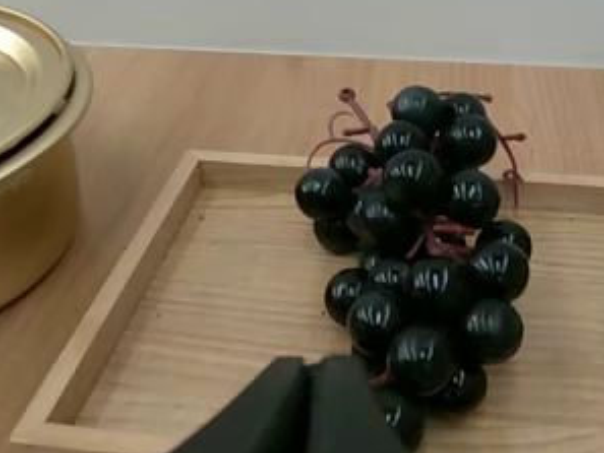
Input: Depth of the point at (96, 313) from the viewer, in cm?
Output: ~28.7 centimeters
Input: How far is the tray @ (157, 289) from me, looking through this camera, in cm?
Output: ~31.7 centimeters
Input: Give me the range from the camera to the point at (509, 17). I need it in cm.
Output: ~44.4 centimeters
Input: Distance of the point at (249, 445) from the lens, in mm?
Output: ~84 millimeters
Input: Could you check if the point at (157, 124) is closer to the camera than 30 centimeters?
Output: no
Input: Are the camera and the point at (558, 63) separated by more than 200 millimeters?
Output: yes
